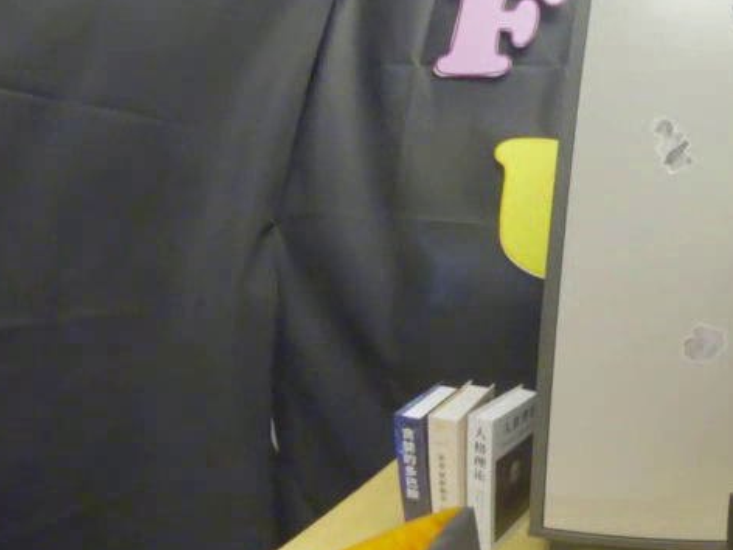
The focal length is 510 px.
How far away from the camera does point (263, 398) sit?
112.1 cm

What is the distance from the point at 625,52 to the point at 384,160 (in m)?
0.74

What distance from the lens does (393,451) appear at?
1.20m

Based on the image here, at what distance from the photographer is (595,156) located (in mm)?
462

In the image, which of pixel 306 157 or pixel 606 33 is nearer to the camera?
pixel 606 33

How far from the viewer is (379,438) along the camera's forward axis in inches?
47.02

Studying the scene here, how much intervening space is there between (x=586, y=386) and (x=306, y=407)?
0.86 m

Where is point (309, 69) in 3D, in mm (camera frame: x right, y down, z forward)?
(-194, -570, 1183)

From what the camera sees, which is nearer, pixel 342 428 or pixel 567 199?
pixel 567 199

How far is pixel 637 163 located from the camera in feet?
1.44

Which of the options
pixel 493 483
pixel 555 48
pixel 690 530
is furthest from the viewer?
pixel 555 48

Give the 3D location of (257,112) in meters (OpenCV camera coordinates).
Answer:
(-0.285, -0.398, 1.084)

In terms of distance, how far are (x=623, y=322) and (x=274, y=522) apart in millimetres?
1030

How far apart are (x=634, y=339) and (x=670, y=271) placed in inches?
3.64

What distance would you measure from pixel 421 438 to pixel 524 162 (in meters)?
0.67

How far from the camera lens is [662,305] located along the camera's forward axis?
43.9 cm

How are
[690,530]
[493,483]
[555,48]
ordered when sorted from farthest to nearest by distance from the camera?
[555,48] → [493,483] → [690,530]

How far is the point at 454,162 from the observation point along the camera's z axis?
3.508 feet

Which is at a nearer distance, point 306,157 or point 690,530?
point 690,530

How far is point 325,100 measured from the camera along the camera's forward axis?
1167 millimetres

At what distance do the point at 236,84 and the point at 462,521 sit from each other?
3.605ft

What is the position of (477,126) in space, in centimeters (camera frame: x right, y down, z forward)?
(22.8, -37.4, 104.5)

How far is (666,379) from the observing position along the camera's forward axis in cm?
44.2
